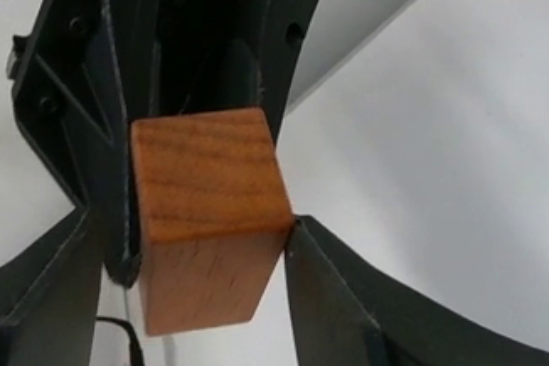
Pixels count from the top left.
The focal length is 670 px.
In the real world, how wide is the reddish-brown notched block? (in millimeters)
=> Around 31 millimeters.
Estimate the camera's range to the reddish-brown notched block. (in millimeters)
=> Around 133 millimeters.
